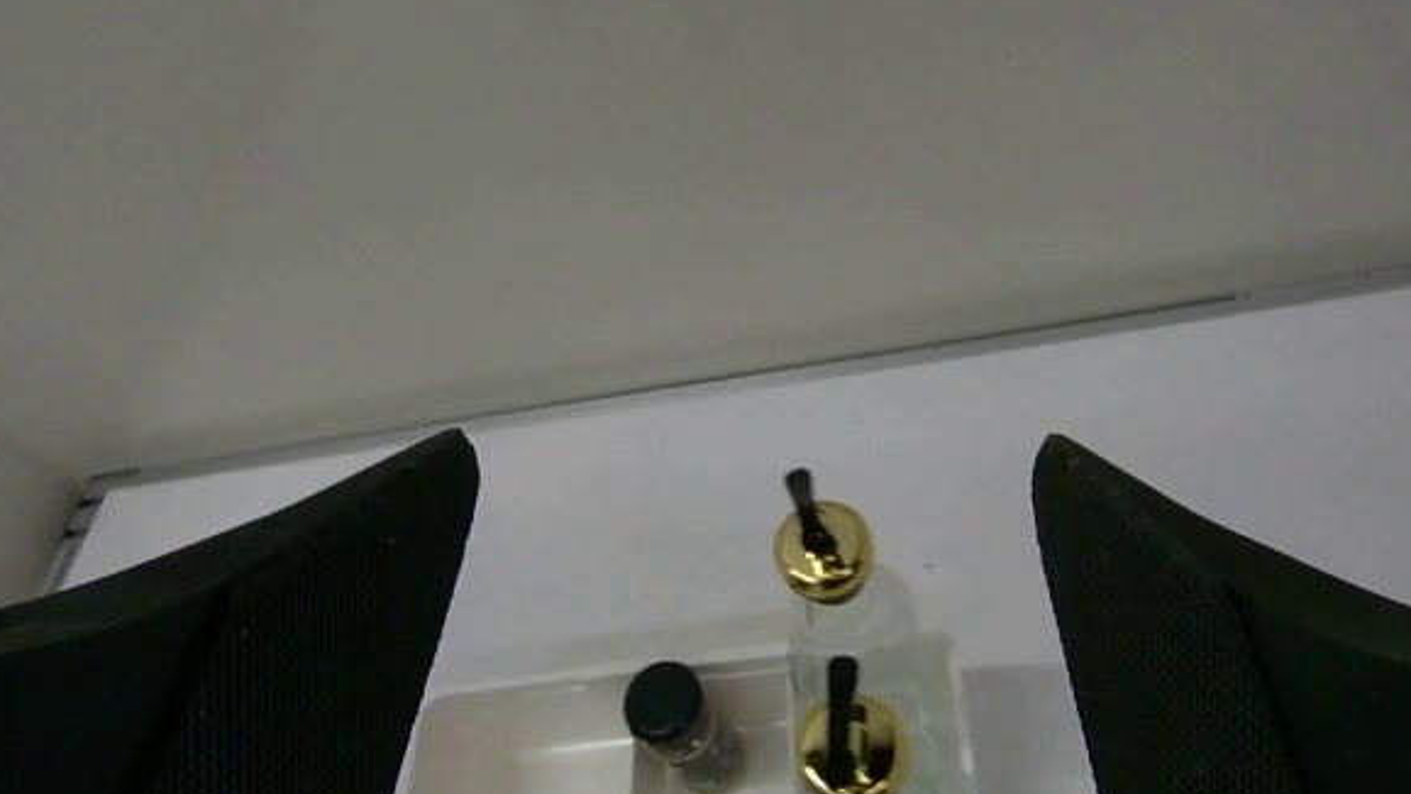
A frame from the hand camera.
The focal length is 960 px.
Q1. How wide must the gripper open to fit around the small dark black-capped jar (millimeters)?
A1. around 36 mm

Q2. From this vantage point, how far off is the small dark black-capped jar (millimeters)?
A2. around 468 mm

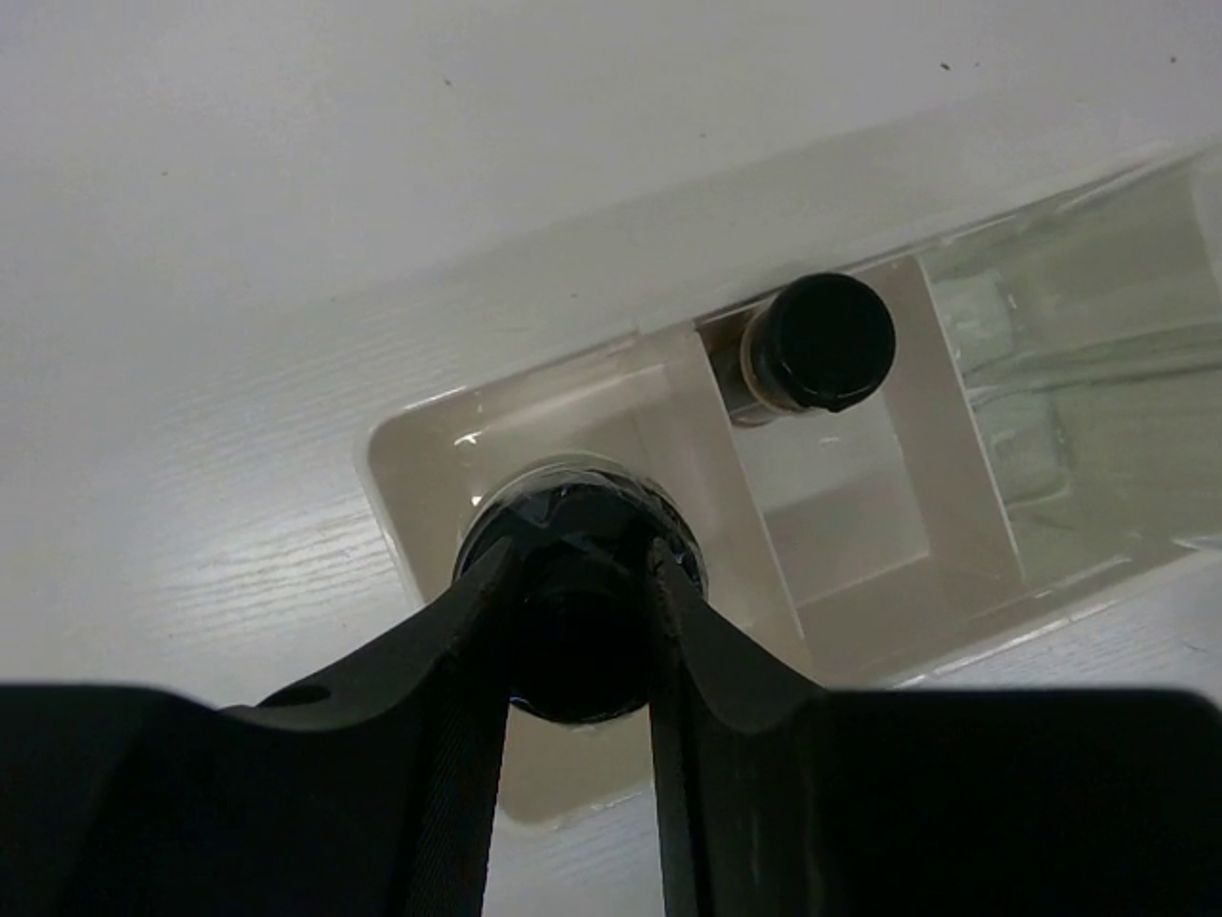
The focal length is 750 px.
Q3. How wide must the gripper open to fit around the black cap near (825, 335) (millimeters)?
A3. around 40 mm

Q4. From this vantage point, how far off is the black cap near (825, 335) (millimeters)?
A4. around 221 mm

